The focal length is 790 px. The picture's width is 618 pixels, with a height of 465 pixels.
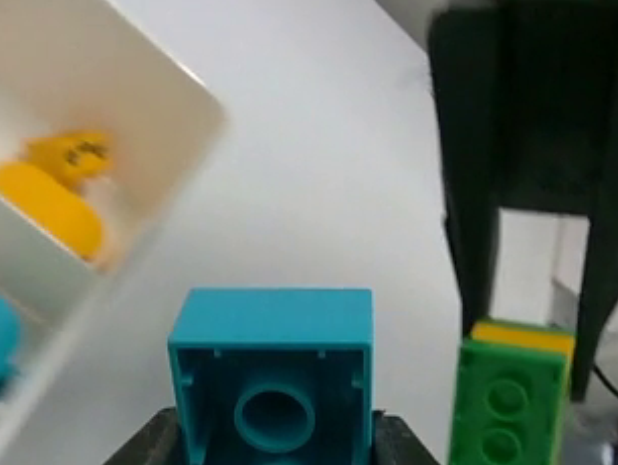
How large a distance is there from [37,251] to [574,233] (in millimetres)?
595

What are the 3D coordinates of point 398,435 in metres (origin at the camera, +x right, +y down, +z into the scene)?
(0.015, 0.033, 0.126)

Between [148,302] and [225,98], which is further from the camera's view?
[225,98]

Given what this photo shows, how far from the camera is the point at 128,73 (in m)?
0.431

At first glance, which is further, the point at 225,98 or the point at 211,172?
the point at 225,98

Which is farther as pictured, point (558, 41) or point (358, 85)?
point (358, 85)

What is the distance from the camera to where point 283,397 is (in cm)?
13.2

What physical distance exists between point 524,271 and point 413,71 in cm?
21.4

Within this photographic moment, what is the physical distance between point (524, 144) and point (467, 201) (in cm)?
3.8

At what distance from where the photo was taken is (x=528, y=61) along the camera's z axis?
261 mm

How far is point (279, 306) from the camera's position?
0.433 ft

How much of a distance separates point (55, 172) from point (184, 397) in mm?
324

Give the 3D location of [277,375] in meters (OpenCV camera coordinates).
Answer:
(-0.005, 0.023, 0.125)

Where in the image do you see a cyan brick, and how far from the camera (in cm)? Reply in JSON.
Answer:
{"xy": [271, 453], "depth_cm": 12.9}

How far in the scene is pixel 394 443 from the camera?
120 mm

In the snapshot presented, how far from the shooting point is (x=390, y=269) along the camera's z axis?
59.9cm

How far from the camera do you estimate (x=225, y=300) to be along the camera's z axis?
0.134m

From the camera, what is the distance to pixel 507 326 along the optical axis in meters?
0.256
